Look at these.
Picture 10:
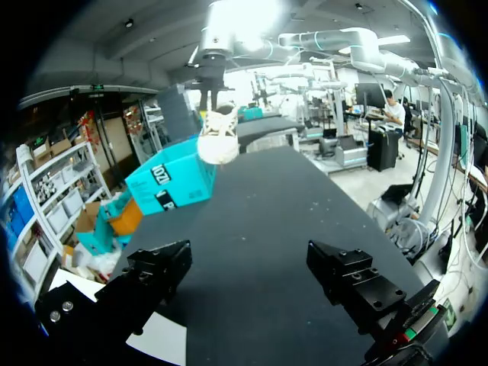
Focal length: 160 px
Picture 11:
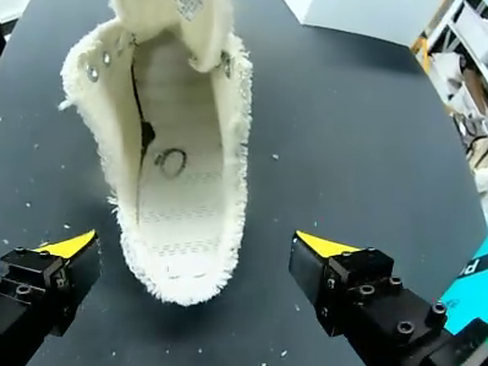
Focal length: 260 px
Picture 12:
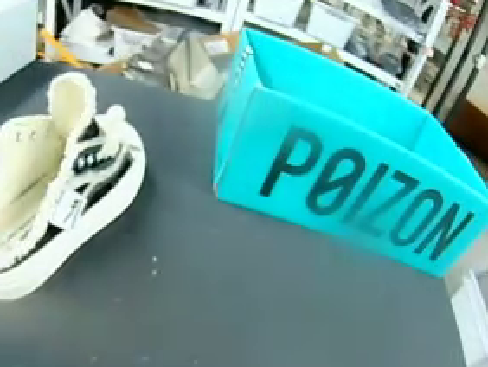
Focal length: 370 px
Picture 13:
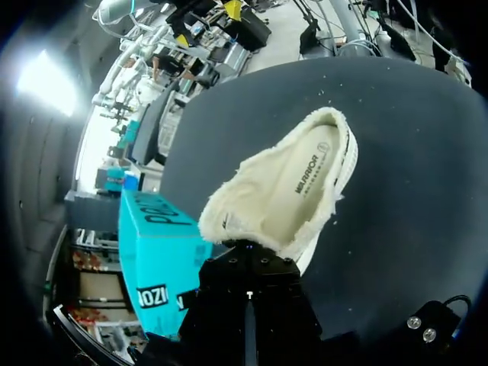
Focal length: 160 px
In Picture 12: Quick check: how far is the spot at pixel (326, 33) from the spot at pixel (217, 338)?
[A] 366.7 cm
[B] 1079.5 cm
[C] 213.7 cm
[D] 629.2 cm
[C] 213.7 cm
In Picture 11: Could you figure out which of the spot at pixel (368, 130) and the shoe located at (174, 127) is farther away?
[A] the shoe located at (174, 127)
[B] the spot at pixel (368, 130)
[B] the spot at pixel (368, 130)
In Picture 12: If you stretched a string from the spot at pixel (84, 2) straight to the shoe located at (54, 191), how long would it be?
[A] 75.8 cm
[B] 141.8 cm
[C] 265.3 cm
[C] 265.3 cm
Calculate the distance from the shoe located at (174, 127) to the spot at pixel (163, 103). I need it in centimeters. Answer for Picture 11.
2.7 cm
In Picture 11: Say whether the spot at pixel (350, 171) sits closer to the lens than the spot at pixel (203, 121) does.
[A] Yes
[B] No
[B] No
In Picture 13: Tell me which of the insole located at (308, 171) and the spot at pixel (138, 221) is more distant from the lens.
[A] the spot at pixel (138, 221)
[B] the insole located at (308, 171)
[A] the spot at pixel (138, 221)
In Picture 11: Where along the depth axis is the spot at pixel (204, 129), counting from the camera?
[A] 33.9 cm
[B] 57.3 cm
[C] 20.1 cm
[C] 20.1 cm
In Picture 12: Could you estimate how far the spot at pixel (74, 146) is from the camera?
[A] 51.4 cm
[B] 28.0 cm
[B] 28.0 cm
